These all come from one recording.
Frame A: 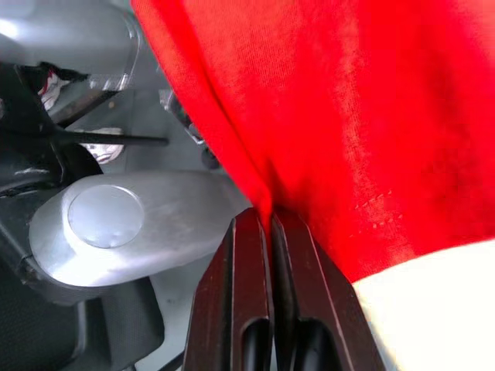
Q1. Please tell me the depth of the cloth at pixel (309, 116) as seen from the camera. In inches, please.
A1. 3.6 in

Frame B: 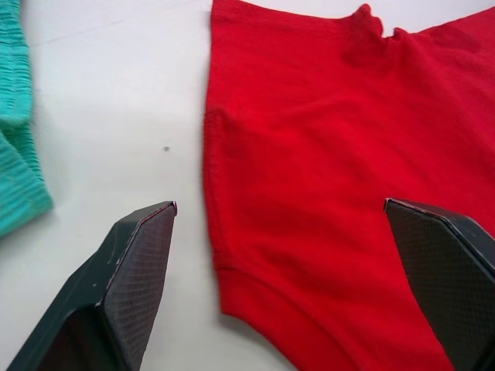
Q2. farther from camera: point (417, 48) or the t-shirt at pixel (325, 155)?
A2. point (417, 48)

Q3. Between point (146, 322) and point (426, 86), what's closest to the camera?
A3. point (146, 322)

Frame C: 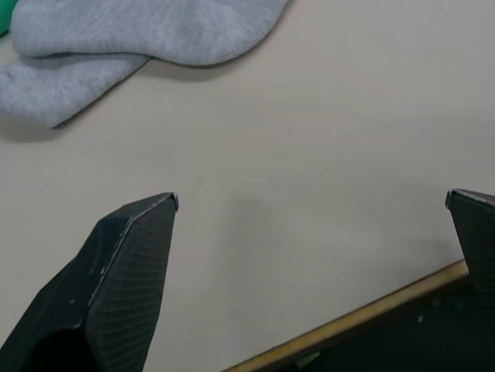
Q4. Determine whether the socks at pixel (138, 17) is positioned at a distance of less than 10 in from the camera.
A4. yes

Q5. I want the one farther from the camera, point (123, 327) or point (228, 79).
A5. point (228, 79)

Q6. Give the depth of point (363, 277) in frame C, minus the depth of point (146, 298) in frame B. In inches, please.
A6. 1.8 in

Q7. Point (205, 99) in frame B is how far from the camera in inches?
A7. 7.5 in

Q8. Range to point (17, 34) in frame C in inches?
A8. 8.4 in

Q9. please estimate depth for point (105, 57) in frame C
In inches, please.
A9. 8.1 in

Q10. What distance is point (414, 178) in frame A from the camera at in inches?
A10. 3.4 in

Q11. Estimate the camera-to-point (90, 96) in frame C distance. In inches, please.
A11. 7.9 in

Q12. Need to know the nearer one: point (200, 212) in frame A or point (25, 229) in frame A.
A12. point (25, 229) in frame A

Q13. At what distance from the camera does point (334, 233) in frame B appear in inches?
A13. 5.8 in

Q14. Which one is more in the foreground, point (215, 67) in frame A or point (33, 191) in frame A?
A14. point (215, 67) in frame A

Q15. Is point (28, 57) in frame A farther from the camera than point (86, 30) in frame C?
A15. yes

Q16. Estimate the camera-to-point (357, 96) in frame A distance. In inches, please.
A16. 3.5 in

